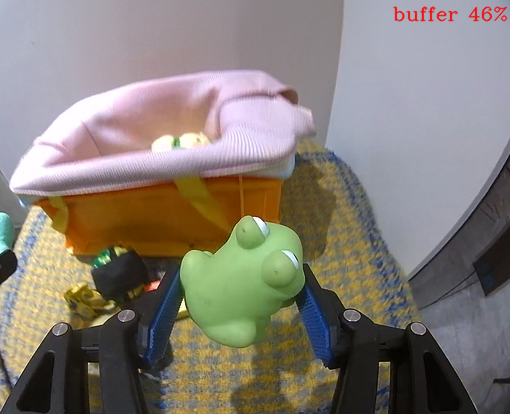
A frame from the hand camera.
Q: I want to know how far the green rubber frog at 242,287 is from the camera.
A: 87mm.
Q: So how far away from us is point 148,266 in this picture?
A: 254mm.
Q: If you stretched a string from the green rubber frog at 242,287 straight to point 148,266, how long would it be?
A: 209mm.
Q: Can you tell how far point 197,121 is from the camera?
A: 308mm.
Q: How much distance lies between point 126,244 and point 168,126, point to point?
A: 172mm.
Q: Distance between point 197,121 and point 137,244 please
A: 182mm.
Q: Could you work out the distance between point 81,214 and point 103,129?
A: 126mm.
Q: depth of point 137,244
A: 262mm.
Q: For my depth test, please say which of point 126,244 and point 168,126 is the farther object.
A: Point 168,126.
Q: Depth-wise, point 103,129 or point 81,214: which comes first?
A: Point 81,214.
